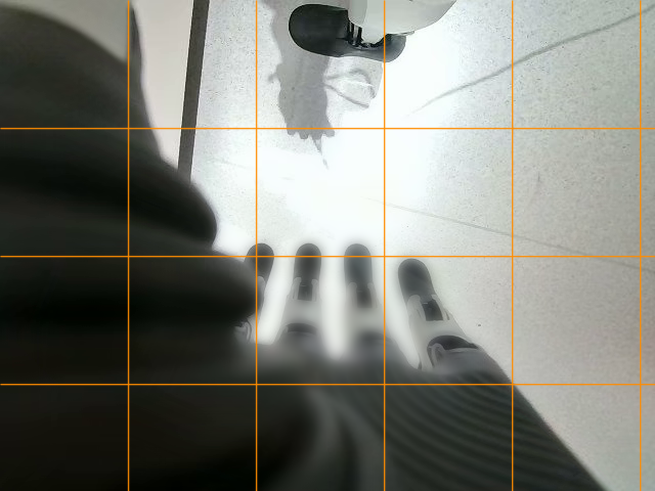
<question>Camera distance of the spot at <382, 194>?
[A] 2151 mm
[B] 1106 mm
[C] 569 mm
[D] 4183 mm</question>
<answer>C</answer>
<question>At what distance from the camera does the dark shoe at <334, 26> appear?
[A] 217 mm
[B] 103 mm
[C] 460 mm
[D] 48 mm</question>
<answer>C</answer>
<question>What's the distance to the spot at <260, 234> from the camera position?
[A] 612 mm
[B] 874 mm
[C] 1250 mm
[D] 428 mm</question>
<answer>A</answer>
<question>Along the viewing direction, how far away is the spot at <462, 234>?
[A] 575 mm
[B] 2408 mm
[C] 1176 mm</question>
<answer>A</answer>
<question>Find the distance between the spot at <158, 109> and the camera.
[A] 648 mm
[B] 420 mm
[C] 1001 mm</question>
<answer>B</answer>
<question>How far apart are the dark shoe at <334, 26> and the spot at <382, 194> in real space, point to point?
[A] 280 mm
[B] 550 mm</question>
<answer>A</answer>
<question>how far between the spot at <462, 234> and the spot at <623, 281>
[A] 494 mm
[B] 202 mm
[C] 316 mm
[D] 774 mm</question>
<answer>C</answer>
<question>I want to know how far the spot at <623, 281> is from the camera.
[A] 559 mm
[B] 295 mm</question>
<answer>A</answer>
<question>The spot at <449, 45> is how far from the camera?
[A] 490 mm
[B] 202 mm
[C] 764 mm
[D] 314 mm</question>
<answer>A</answer>
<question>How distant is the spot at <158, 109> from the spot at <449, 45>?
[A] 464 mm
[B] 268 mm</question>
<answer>A</answer>
